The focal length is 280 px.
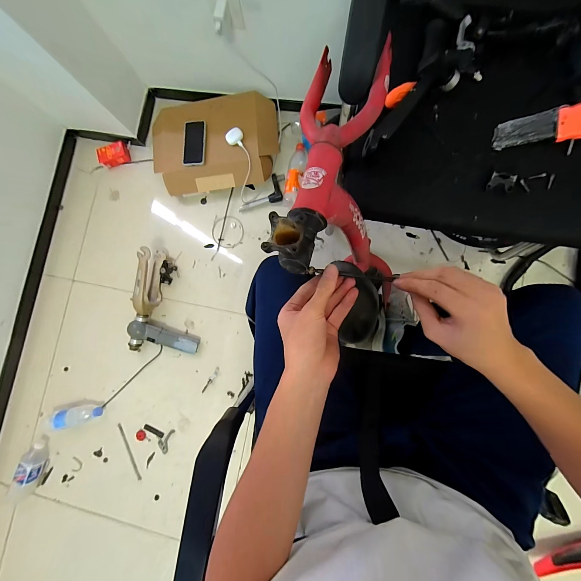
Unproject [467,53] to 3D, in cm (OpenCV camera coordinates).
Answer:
(28.4, -38.0, 44.6)

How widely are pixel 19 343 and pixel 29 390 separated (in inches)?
7.41

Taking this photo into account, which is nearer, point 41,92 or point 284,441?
point 284,441

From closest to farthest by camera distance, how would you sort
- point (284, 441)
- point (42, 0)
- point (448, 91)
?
point (284, 441)
point (448, 91)
point (42, 0)

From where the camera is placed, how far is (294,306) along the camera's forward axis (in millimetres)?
353

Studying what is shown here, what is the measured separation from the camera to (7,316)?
3.349ft

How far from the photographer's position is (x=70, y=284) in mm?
1067

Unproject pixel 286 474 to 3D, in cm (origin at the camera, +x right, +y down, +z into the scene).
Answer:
(-0.4, 18.6, 28.2)

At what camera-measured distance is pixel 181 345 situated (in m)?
0.979

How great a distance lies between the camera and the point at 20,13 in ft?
2.152

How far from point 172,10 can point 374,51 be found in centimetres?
90.2

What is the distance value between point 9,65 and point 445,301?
56.59 inches

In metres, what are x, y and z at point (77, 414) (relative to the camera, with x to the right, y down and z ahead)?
(-0.756, 0.441, 0.986)

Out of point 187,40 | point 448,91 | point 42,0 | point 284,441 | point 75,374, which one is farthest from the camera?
point 75,374

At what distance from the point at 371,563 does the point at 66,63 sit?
124.1 centimetres

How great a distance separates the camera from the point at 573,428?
0.254m

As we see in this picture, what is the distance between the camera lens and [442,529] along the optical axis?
1.073 ft

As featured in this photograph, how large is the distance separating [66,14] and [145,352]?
3.285ft

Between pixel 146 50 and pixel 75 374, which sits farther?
pixel 75 374

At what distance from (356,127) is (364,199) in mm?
190

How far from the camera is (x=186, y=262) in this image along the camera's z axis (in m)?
1.037

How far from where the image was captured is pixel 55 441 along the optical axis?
3.339 feet

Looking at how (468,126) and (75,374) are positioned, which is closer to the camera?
(468,126)
